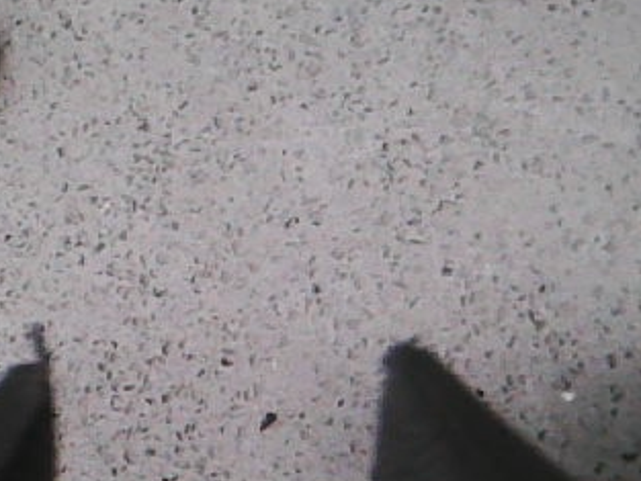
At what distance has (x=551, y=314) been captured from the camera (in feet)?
0.746

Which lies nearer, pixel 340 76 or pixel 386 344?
pixel 386 344

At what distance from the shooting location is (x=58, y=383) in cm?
10.5

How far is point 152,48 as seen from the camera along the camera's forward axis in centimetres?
28.0

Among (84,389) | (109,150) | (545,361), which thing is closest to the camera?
(545,361)

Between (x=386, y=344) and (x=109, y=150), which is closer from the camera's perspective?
(x=386, y=344)

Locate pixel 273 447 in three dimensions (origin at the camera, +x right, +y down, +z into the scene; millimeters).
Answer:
(-11, 46, 230)

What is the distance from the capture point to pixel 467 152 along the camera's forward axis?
0.805 ft

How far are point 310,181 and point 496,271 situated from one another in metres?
0.051

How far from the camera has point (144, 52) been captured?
28.0 centimetres

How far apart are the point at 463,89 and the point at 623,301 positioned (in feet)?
0.210

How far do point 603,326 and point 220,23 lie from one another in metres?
0.129

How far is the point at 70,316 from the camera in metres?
0.254

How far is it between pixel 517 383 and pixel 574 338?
1.6cm

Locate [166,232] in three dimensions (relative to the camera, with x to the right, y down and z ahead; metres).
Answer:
(-0.039, -0.002, 0.256)

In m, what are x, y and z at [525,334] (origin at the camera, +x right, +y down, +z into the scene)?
(0.044, 0.020, 0.227)

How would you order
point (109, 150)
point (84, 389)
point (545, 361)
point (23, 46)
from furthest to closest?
point (23, 46) > point (109, 150) > point (84, 389) > point (545, 361)

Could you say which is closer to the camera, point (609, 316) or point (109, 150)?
point (609, 316)

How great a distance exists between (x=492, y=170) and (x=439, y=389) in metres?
0.144

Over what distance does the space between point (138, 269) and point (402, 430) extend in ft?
0.540

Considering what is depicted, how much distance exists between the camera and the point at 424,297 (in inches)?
9.23

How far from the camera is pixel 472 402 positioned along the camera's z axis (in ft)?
0.340

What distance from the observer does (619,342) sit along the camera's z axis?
0.222m
